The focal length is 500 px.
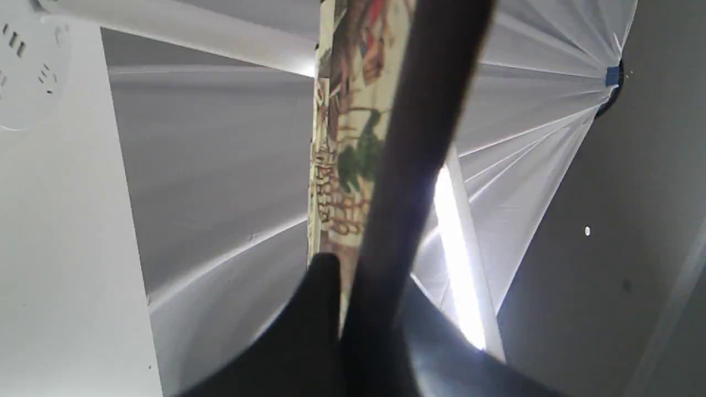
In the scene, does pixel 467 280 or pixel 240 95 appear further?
pixel 240 95

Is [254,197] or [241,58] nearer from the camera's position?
[241,58]

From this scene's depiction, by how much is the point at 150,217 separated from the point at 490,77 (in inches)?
41.52

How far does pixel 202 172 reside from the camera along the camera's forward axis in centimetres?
141.8

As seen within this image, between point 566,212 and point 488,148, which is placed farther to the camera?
point 566,212

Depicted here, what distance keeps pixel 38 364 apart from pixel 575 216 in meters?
3.367

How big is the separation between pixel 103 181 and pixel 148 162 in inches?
33.36

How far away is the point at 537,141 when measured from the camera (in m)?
1.537

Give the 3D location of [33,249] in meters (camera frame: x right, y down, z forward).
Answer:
(-0.276, 0.070, 0.440)

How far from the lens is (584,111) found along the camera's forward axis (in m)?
1.512

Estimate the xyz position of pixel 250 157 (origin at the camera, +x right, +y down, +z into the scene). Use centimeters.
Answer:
(-27.7, -3.5, 141.9)

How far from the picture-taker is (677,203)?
313.0 cm

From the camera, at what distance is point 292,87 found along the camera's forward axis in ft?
4.393

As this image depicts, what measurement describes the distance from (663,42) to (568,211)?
118.8 centimetres

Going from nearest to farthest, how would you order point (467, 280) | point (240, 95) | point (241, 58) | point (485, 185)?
point (467, 280) < point (241, 58) < point (240, 95) < point (485, 185)

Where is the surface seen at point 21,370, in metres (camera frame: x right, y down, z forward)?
(-0.280, 0.173, 0.430)

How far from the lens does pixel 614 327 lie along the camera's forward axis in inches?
139.21

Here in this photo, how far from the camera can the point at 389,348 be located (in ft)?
0.255

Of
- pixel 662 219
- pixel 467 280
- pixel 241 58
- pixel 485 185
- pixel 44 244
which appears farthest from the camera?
pixel 662 219

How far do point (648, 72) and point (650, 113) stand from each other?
265 millimetres

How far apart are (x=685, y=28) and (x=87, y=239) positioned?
2.923 meters

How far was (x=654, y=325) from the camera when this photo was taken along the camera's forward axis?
3.479 m

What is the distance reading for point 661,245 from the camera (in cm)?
333.4
